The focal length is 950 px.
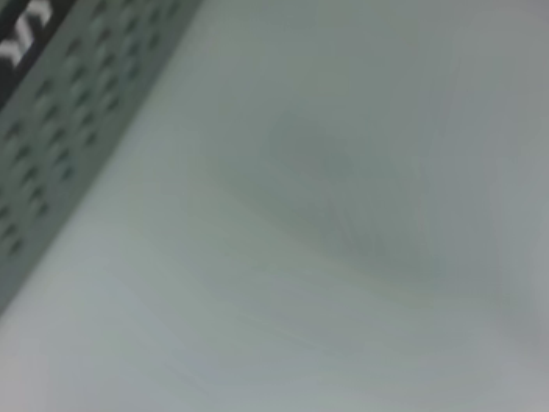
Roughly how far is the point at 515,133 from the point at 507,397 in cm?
7.5

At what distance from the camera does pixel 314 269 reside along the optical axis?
253 mm

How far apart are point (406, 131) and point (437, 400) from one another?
75 millimetres

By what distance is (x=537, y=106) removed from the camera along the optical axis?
0.917 ft

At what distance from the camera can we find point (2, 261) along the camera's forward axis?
0.661 feet

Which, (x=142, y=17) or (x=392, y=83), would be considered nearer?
(x=142, y=17)

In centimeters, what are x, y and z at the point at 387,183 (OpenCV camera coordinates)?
(3.1, -0.6, 26.5)

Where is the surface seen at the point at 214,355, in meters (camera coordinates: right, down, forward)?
(-0.015, 0.038, 0.242)

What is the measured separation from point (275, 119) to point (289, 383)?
7.4 centimetres

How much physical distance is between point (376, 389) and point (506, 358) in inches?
1.39

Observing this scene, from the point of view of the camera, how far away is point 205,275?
0.249 m

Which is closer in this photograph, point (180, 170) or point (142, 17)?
point (142, 17)

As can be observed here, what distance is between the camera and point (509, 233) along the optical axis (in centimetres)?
26.4

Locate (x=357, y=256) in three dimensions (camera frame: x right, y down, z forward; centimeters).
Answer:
(2.2, 1.4, 25.6)

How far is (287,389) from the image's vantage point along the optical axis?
9.49 inches

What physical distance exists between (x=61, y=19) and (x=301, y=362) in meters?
0.115

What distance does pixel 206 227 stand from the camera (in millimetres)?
254

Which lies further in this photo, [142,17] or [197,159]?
[197,159]

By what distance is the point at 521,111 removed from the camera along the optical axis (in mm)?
278

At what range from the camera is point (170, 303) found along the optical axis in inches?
9.65

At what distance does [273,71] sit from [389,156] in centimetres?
4.1
